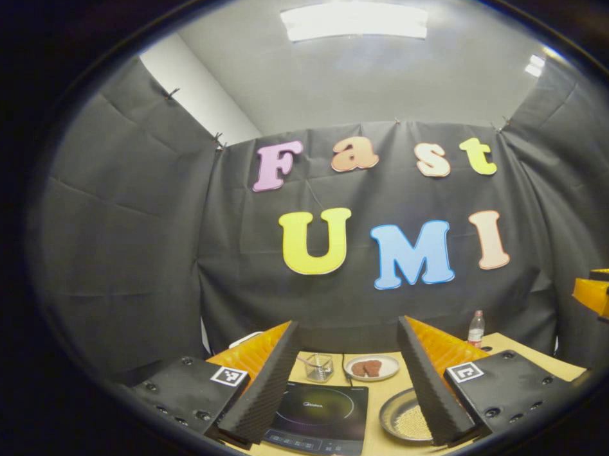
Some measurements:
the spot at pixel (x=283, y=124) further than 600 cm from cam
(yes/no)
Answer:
No
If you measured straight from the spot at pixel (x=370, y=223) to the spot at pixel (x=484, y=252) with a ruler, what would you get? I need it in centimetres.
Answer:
roughly 60.0 cm
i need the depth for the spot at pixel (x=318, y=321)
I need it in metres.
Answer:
Close to 0.849 m.
